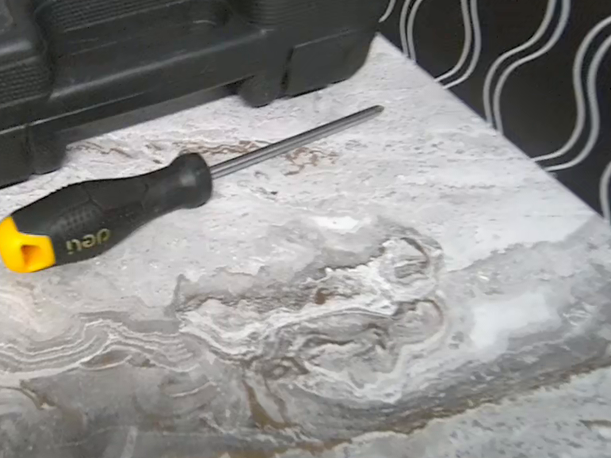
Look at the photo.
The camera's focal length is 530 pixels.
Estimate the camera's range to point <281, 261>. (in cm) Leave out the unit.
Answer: 21.4
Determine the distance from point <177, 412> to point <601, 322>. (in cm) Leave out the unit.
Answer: 15.3
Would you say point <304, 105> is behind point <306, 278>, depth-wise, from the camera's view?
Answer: Yes.
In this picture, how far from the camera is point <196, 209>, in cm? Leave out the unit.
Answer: 22.3
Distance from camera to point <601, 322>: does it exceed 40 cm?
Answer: No.
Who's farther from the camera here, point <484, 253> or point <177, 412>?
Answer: point <484, 253>
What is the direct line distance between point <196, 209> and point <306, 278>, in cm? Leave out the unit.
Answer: 5.3
